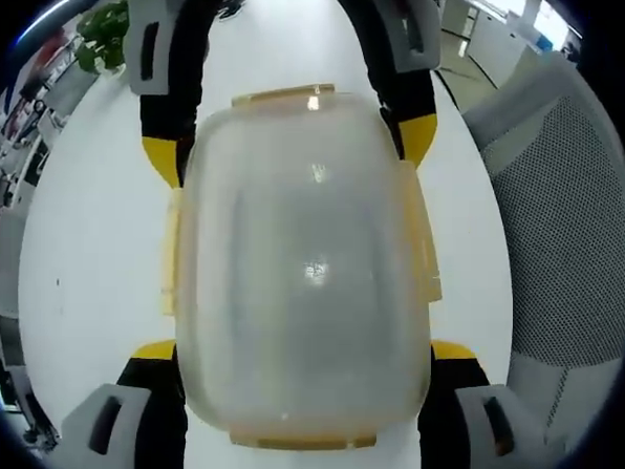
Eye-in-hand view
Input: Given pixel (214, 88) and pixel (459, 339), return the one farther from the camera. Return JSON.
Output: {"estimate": "pixel (214, 88)"}
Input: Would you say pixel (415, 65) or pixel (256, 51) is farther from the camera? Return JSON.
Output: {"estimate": "pixel (256, 51)"}
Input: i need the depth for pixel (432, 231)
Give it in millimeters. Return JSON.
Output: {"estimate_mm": 153}
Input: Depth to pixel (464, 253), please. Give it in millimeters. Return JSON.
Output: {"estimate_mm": 146}
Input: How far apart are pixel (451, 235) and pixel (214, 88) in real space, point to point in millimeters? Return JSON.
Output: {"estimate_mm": 314}
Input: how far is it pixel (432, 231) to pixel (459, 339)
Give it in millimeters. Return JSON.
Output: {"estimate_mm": 89}
